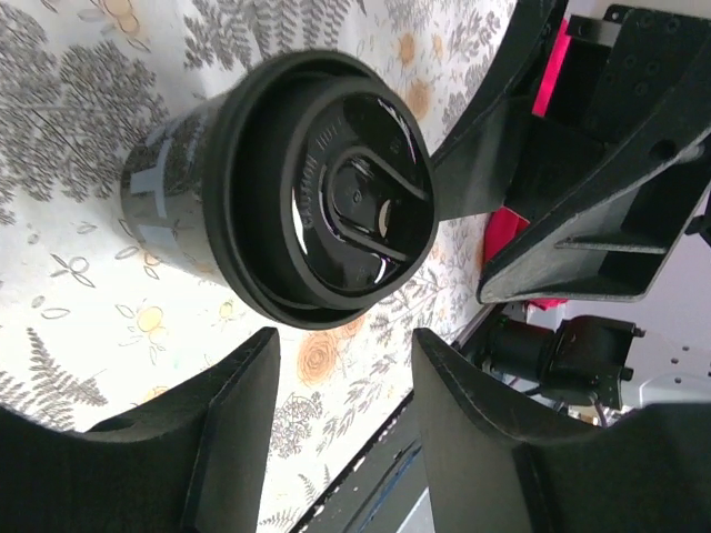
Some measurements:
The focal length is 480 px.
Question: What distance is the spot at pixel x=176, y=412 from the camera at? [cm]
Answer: 8.0 cm

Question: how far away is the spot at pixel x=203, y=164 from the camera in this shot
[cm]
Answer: 12.8 cm

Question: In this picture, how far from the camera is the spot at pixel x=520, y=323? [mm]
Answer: 540 mm

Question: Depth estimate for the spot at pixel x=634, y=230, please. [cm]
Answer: 19.3 cm

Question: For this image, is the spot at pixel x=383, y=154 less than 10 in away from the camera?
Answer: Yes

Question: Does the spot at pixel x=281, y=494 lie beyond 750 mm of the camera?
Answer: No

